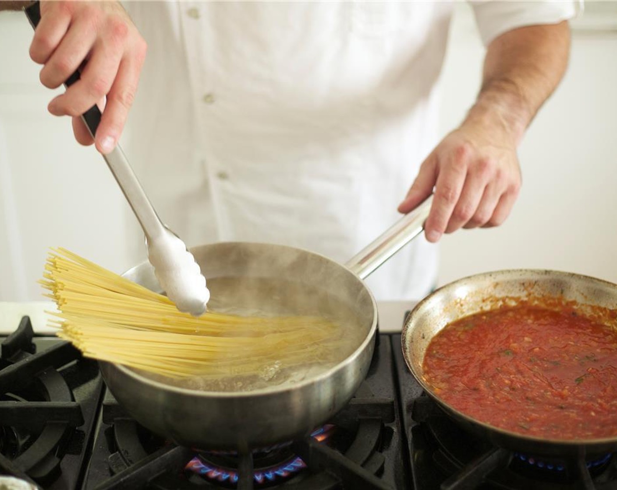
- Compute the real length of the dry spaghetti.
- My estimate is 274 mm.
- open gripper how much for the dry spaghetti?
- Maybe 66 mm.
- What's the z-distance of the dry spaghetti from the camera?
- The dry spaghetti sits about 957 mm away.
